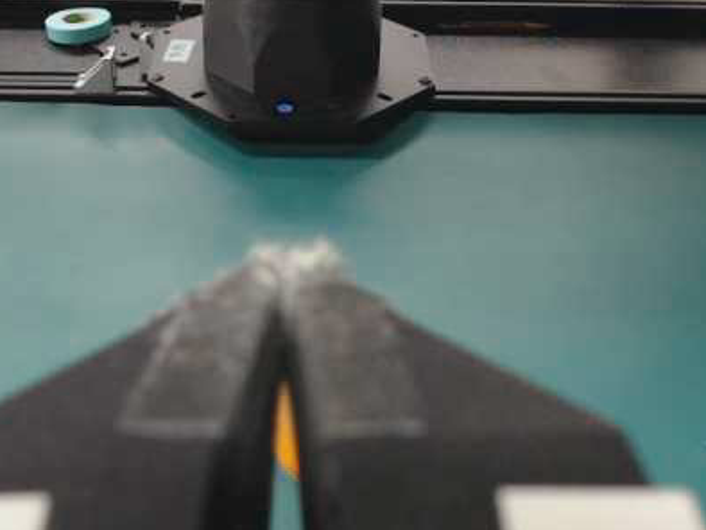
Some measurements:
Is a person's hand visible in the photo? No, none is visible.
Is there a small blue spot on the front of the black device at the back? Yes, there is a small blue spot low on its front.
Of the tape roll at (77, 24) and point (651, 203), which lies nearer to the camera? Point (651, 203)
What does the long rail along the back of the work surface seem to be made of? It seems to be made of dark-coloured metal.
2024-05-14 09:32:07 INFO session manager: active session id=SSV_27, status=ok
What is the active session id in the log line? The active session id is SSV_27.
